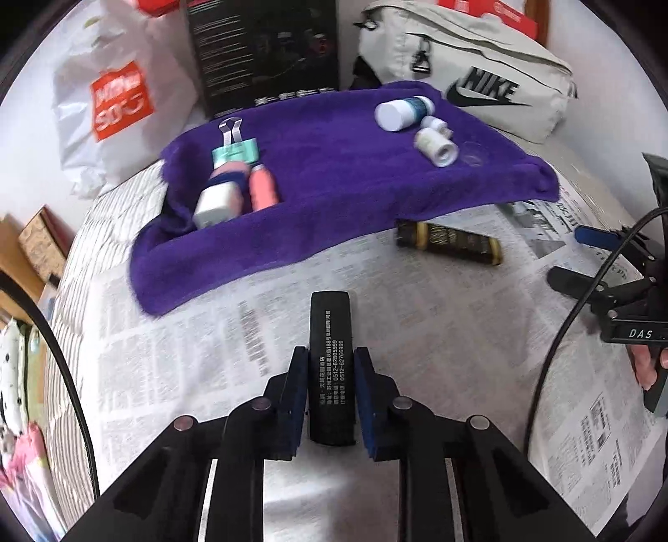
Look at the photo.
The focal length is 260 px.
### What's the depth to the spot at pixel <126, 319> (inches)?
5.7 in.

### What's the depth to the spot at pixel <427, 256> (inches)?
6.3 in.

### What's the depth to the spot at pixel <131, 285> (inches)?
5.3 in.

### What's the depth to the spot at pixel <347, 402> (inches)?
4.1 in.

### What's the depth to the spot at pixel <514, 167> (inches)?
6.2 in.

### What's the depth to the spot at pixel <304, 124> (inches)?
10.1 in.

